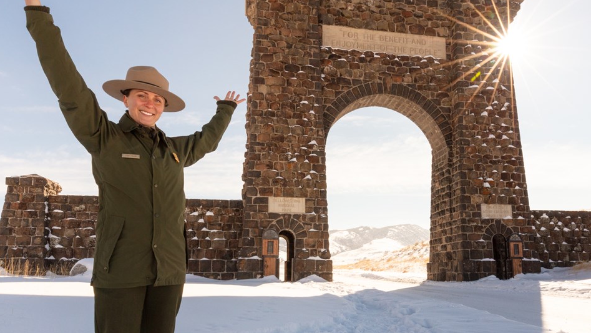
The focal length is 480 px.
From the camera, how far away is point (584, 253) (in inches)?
587

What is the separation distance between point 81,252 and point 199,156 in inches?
448

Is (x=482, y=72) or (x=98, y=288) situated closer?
(x=98, y=288)

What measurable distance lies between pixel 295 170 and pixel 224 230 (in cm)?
254

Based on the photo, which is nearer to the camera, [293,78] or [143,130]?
[143,130]

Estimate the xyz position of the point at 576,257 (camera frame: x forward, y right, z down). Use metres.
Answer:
(14.87, 8.92, 2.89)

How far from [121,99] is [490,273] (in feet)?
43.9

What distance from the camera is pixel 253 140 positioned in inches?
535

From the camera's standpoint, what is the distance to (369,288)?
10.4 m

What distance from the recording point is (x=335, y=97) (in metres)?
14.5

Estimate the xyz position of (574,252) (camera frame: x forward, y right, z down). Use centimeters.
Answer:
(1492, 887, 274)

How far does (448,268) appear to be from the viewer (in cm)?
1477

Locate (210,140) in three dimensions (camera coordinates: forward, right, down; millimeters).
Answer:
(2954, -511, -159)

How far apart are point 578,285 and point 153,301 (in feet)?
31.8

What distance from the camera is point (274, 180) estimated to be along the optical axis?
1357 centimetres

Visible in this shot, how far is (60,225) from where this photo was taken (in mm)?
13083

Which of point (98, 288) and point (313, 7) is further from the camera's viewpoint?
point (313, 7)

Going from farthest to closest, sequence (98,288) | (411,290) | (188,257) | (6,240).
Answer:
1. (6,240)
2. (411,290)
3. (188,257)
4. (98,288)

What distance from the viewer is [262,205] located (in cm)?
1336

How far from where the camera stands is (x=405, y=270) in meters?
24.5

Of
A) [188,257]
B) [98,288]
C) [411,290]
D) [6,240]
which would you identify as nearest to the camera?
[98,288]

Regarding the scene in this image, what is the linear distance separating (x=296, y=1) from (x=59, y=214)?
8.80 m

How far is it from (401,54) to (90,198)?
9.90m
